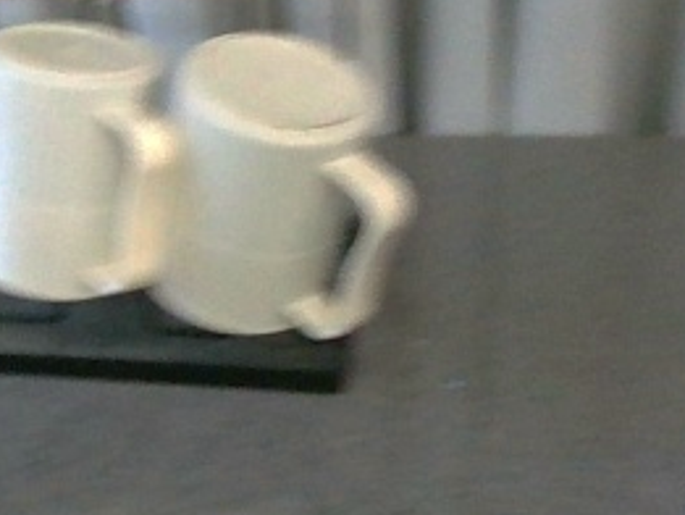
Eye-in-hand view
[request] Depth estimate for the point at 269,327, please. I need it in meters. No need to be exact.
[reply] 0.43 meters
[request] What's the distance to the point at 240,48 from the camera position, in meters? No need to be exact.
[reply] 0.40 meters
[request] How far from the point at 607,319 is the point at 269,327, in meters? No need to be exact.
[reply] 0.17 meters
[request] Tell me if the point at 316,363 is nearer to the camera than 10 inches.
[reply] no
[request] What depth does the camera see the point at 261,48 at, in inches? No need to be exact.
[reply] 16 inches
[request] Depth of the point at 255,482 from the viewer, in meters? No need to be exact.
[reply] 0.42 meters
